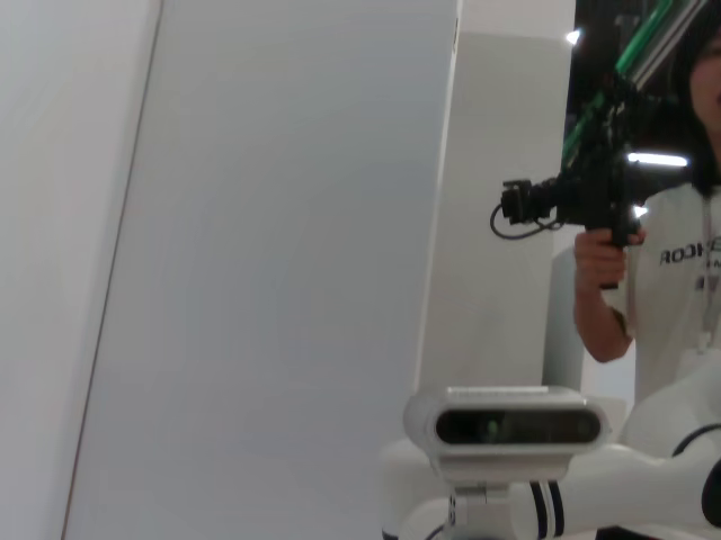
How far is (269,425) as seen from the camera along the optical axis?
0.80m

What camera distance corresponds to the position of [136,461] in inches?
31.44

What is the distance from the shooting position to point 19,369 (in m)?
0.67

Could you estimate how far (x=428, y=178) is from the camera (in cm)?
82.9

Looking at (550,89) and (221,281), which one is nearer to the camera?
(221,281)

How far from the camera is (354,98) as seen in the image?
33.22 inches

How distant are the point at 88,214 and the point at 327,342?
30.2 cm

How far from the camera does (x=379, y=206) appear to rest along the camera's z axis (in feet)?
2.71

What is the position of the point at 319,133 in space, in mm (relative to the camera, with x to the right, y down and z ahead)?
(-41, -171, 839)

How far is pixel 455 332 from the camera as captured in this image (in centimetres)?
190.2

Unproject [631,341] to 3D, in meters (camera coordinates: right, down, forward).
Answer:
(0.447, 0.111, 1.111)

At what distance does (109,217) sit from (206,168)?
12.7 centimetres

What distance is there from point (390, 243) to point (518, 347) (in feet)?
3.87

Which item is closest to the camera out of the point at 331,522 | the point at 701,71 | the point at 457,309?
the point at 331,522

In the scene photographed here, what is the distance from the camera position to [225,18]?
0.86 metres

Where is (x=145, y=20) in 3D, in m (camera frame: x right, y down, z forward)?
(-0.250, -0.305, 0.837)

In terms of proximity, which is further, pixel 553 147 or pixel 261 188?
pixel 553 147

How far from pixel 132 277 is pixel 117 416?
16.4 centimetres

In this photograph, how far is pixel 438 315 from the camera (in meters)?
1.91

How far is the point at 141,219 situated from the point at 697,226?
0.79 meters

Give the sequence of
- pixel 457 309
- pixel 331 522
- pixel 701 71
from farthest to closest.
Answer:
pixel 457 309 → pixel 701 71 → pixel 331 522

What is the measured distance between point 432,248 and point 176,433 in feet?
1.22

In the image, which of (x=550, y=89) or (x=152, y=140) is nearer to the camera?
(x=152, y=140)
